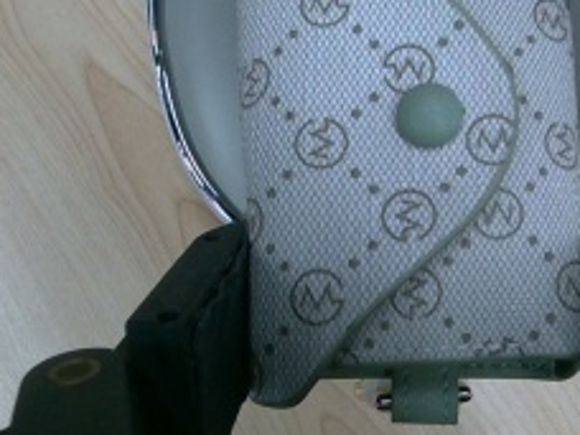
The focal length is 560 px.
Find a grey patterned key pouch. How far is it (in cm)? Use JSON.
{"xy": [408, 95], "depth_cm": 8.4}
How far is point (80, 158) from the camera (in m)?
0.194
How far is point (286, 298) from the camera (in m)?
0.085
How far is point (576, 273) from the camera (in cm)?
8.6
